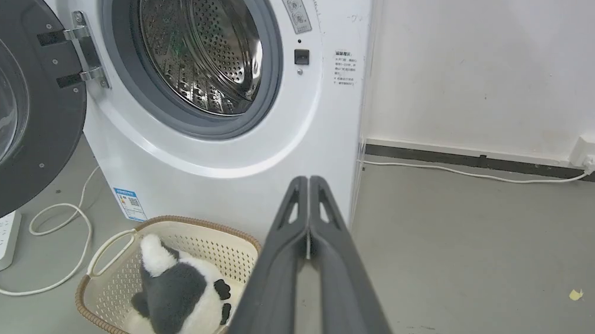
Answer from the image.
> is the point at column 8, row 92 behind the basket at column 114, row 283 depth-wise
No.
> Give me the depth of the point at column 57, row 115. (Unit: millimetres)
519mm.
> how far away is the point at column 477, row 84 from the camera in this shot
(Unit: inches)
33.7in.
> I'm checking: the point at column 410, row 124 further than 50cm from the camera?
Yes.
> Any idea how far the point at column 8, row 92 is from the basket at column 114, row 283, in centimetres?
38.3cm.
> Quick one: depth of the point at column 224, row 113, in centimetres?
57.4cm.
